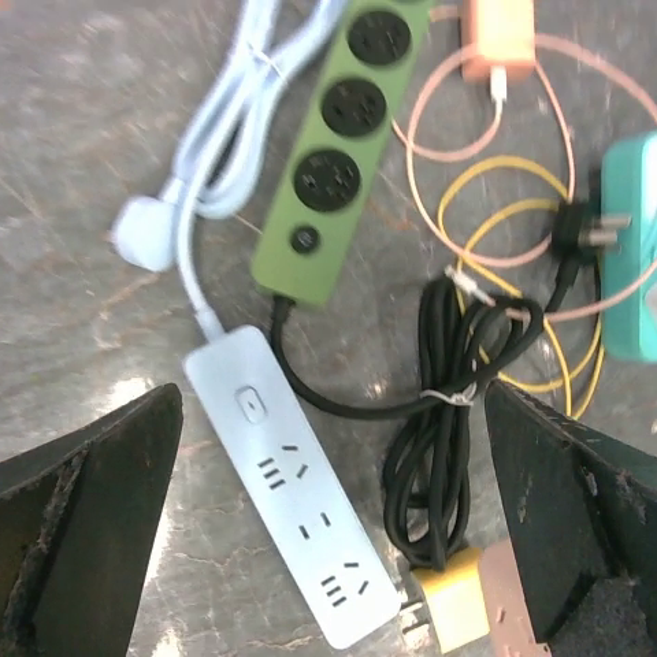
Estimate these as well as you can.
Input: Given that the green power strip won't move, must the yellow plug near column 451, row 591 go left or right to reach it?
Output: left
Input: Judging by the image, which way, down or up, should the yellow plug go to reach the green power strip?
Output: up
